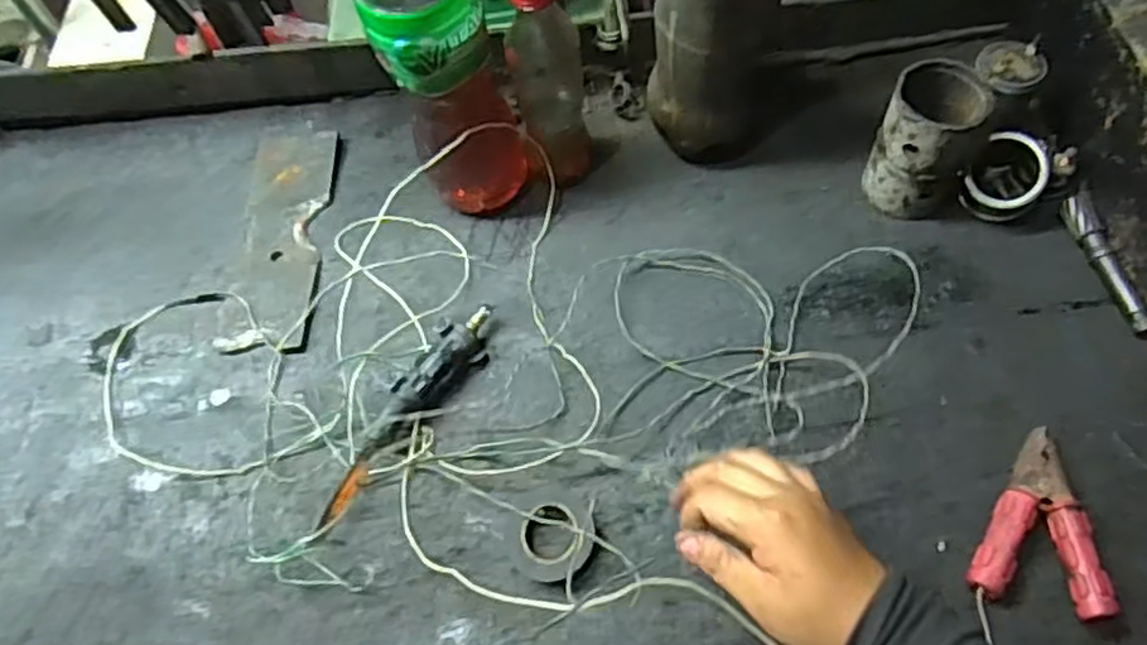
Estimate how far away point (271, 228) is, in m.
0.65
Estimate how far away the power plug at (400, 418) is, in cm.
56.1
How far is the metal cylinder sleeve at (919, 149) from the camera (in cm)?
61.6
